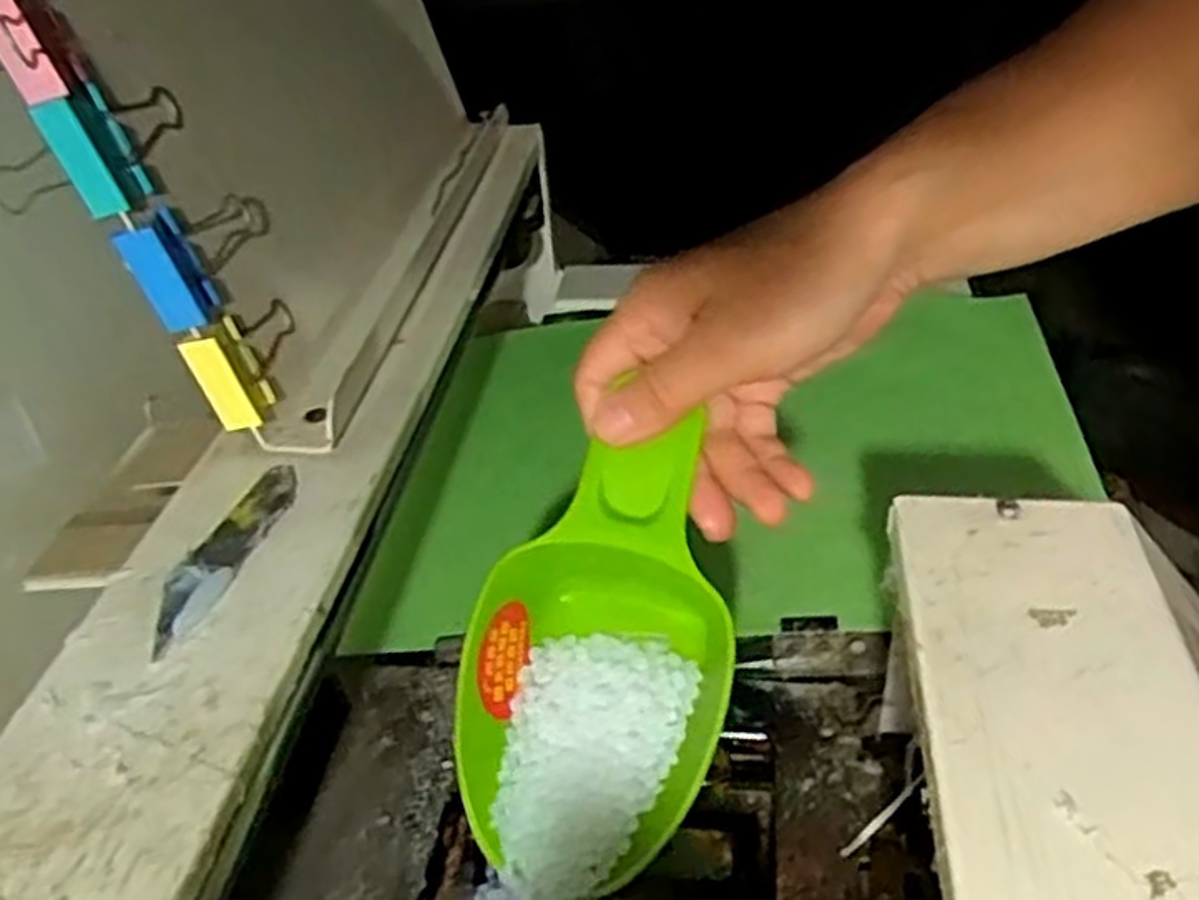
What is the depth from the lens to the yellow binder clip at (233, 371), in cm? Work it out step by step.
Edges: (203, 325), (263, 426)
Actual size across the view: about 4.8 cm
Size in pixels = sqrt((263 - 203)^2 + (426 - 325)^2) = 117 px
Focal length: about 1050 px
Distance = focal length * actual size / size in pixels = 1050 * 4.8 / 117 = 43.1 cm
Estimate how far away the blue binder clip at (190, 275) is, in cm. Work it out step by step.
Edges: (139, 289), (265, 212)
Actual size across the view: about 5.8 cm
Size in pixels = sqrt((265 - 139)^2 + (289 - 212)^2) = 148 px
Distance = focal length * actual size / size in pixels = 1050 * 5.8 / 148 = 41.1 cm
